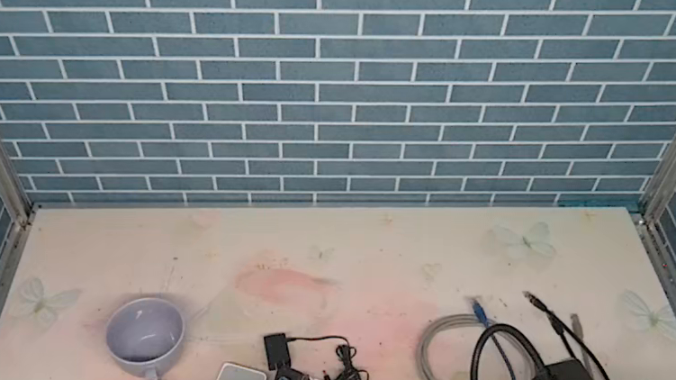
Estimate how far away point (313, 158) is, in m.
1.202
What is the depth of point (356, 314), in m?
1.089
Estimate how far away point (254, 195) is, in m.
1.274
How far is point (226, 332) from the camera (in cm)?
105.4
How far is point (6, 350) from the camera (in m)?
1.046
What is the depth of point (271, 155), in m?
1.193
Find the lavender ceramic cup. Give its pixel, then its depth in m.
(145, 336), 1.034 m
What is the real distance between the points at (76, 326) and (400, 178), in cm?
62.5
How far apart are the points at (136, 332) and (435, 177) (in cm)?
60.7
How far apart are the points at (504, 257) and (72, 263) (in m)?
0.760
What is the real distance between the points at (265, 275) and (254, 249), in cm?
5.9
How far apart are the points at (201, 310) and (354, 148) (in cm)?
39.3
